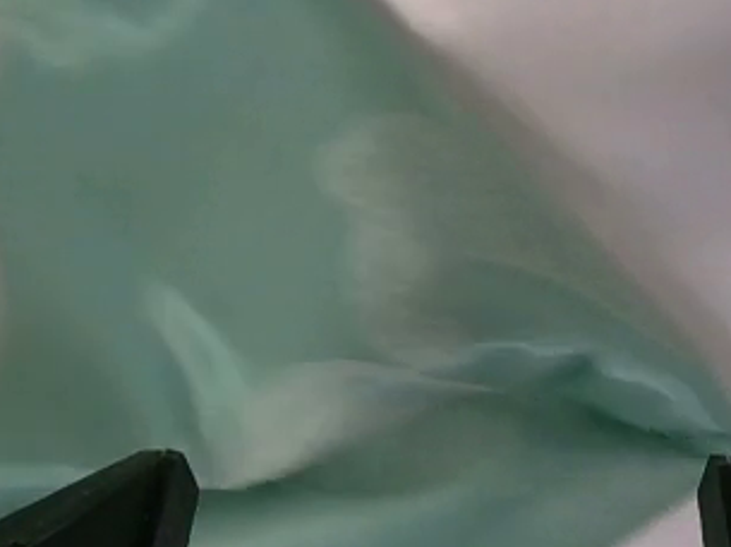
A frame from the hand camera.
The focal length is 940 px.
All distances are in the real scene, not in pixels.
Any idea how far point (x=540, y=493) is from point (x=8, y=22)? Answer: Roughly 0.162 m.
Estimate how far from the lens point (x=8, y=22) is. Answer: 0.227 m.
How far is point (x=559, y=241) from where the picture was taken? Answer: It's roughly 0.213 m from the lens.
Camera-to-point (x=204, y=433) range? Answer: The camera is 0.233 m from point (x=204, y=433).
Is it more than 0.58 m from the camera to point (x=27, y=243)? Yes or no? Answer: no
